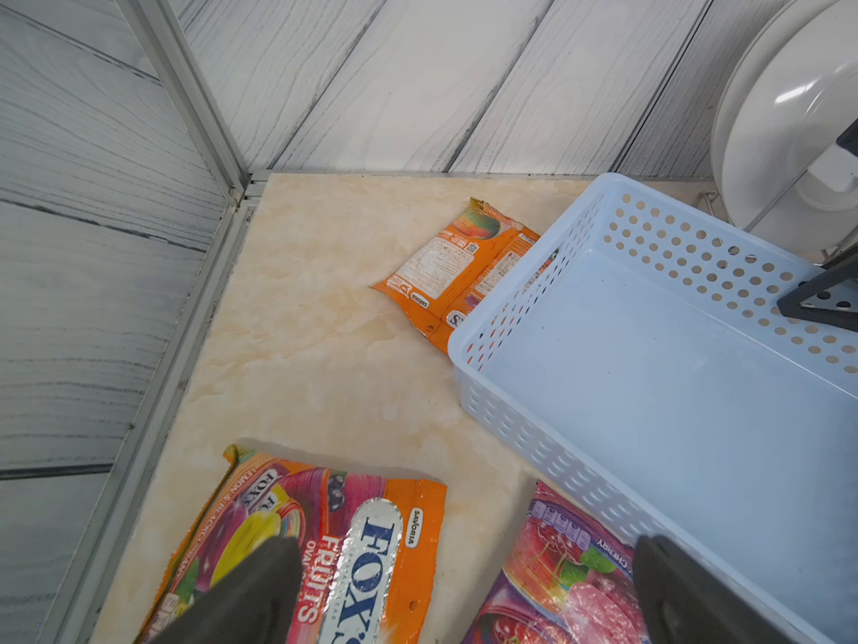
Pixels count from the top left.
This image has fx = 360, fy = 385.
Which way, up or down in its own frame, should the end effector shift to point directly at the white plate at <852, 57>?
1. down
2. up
2
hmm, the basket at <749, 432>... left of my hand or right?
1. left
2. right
2
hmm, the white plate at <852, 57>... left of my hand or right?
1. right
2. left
1
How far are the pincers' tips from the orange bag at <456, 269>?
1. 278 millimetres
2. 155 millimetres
1
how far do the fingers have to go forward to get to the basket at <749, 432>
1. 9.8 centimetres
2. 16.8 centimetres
2
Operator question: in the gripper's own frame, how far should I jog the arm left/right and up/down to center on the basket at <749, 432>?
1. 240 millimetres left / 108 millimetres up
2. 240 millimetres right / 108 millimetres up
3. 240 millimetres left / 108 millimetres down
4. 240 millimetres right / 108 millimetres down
4
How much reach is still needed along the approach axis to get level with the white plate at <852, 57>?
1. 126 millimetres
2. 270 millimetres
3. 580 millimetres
2
